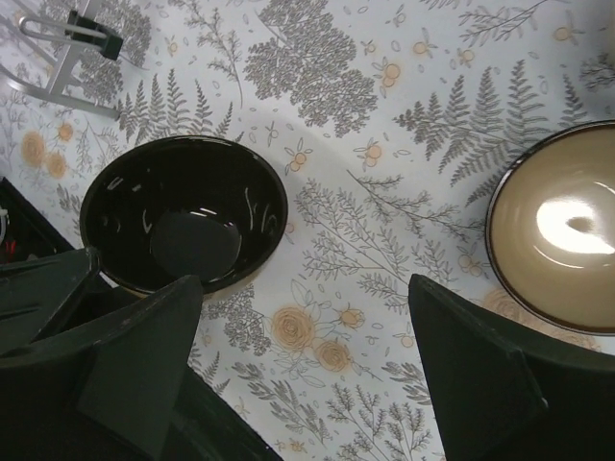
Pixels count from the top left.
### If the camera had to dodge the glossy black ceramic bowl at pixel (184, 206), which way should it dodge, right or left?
right

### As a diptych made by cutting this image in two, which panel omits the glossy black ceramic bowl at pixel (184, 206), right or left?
right

